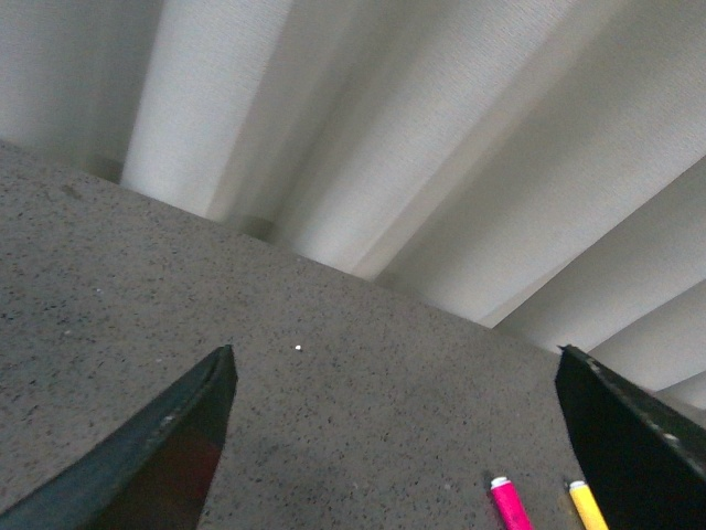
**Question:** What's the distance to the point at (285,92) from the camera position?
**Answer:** 303 millimeters.

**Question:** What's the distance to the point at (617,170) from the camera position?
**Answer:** 343 millimeters.

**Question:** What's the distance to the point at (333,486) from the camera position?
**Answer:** 261 millimeters.

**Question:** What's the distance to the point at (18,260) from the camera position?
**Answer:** 255 millimeters.

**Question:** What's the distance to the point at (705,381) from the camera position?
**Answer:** 592 millimeters.

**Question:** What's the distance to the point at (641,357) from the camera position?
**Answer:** 561 millimeters.

